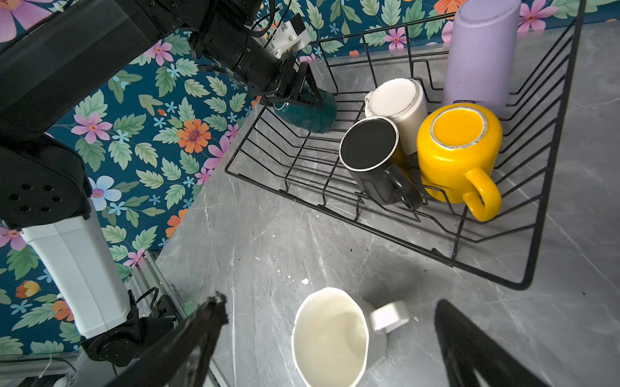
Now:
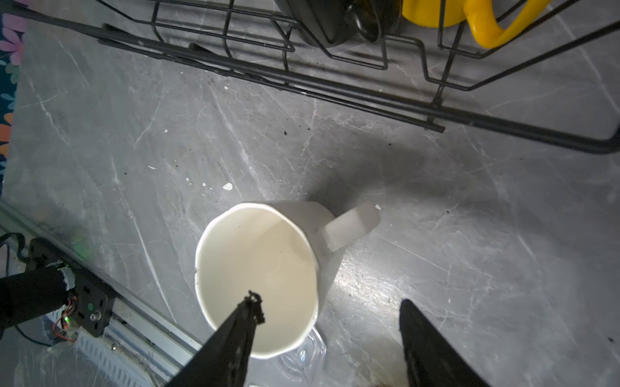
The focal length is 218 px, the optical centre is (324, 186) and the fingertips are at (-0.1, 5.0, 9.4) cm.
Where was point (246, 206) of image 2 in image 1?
[330, 290]
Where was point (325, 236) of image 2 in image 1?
[373, 321]
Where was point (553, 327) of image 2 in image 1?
out of view
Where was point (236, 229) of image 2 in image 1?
[318, 307]
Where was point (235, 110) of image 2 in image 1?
[320, 230]
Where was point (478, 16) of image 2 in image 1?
[472, 203]
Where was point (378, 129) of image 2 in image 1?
[416, 258]
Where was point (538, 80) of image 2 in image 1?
[530, 242]
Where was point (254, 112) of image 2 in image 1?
[332, 233]
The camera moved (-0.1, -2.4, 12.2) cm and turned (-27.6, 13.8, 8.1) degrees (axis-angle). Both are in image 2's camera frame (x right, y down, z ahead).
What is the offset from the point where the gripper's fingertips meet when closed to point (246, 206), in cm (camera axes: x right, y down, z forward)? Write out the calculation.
In image 1: (330, 290)
Lens distortion: small
With the camera's turn undone = (330, 290) rotated by (27.6, -13.8, -8.1) degrees = (284, 181)
Parallax in x = 284 - 246 = 38 px
Pixels from centre = 284 - 324 = -40 px
Depth = (focal length · move right - pixels from centre · move ahead) / parallax = (218 · (-0.1) - (-40) · 12.2) / 38 = (-21.8 - (-488)) / 38 = 466.2 / 38 = 12.3 cm
Right of the camera = (x - centre x) · depth / focal length = (246 - 324) · 12.3 / 218 = -4.4 cm
Down from the camera = (y - centre y) · depth / focal length = (206 - 186) · 12.3 / 218 = 1.1 cm
Offset = (right, down, depth) - fingertips = (-4.4, 1.1, 12.3) - (-0.1, 5.0, 9.4) = (-4.3, -3.9, 2.9) cm
Is that point where the fingertips would close? no
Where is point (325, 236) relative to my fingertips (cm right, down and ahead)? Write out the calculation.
In image 1: (373, 321)
Lens distortion: small, but non-square pixels can throw off triangulation
Depth ≈ 12.2 cm
Right of the camera ≈ 0.1 cm
Down from the camera ≈ 2.6 cm
Offset = (right, down, depth) - fingertips = (0.1, 2.6, 12.2) - (-0.1, 5.0, 9.4) = (0.2, -2.4, 2.8) cm
Is that point where the fingertips would close? no
